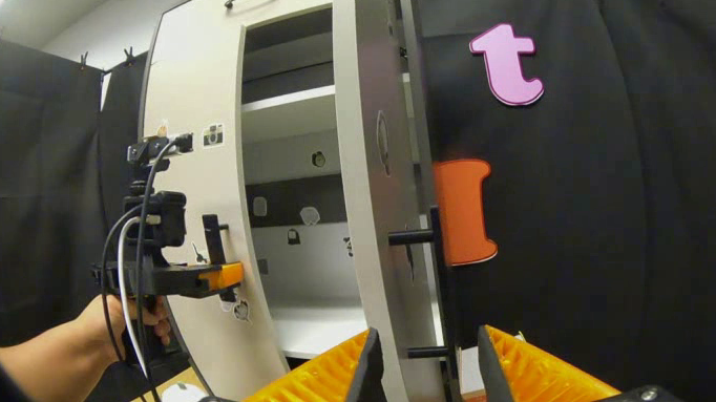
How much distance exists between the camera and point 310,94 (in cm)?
46.4

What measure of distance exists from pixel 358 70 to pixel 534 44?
87.6cm

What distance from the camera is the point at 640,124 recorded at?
2.182ft

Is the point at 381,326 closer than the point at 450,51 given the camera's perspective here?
Yes

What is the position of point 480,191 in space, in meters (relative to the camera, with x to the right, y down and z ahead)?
(0.306, -0.025, 0.800)

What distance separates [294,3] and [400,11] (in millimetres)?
183

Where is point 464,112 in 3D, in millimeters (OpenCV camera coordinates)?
(274, -262, 814)

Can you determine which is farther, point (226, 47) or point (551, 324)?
point (551, 324)

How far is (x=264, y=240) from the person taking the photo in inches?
32.35

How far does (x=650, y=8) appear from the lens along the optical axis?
0.53m

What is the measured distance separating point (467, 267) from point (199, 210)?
25.13 inches

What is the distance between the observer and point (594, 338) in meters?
0.68

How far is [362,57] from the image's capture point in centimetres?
18.6

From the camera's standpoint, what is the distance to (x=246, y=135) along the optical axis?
2.273ft

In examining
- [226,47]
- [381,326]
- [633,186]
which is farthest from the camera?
[633,186]

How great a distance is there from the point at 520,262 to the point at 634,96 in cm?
65.0

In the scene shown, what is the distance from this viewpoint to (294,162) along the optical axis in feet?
2.55

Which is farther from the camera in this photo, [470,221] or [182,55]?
[470,221]

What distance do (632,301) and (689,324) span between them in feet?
0.77

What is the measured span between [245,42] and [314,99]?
223 millimetres

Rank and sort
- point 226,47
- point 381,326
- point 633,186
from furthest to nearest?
1. point 633,186
2. point 226,47
3. point 381,326

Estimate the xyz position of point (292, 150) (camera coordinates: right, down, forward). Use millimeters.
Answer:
(-158, -131, 775)

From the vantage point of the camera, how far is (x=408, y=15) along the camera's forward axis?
1.325 feet
